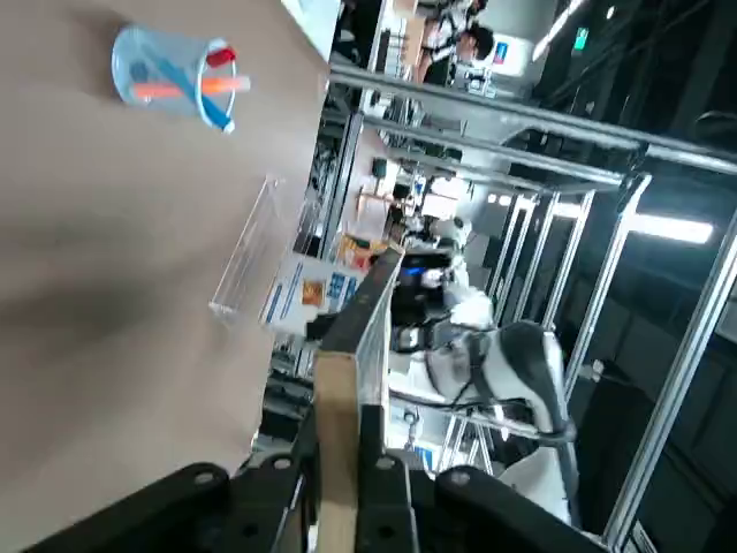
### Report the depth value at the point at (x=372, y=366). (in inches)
6.7 inches or so.

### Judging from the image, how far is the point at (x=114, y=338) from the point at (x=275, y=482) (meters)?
Around 0.577 meters.

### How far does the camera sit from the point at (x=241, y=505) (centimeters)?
About 8.9 centimeters.

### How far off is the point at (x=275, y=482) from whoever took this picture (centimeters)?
About 10.1 centimeters.

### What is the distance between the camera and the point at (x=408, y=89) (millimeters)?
Approximately 1190 millimeters.

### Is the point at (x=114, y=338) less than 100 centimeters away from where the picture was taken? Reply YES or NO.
YES

